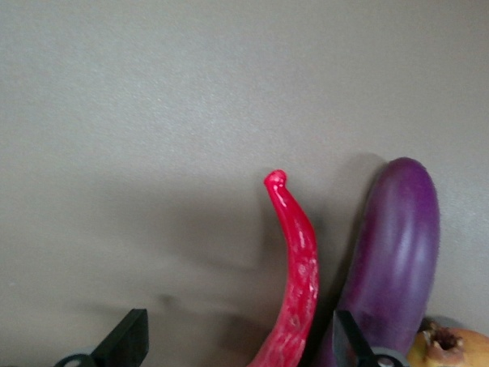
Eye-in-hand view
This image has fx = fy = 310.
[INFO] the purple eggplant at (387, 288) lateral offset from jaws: 7.2 cm right
